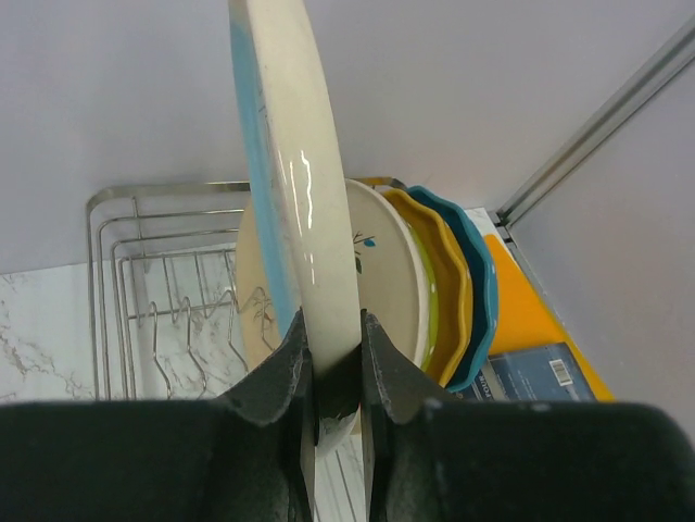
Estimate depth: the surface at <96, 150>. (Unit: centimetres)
31.2 centimetres

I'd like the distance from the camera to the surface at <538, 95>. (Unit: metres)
0.451 metres

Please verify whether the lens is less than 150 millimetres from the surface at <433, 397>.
yep

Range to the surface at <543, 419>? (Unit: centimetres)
3.4 centimetres

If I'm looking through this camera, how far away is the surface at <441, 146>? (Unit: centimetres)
47.5 centimetres

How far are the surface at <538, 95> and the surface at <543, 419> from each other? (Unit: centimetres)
49.7 centimetres

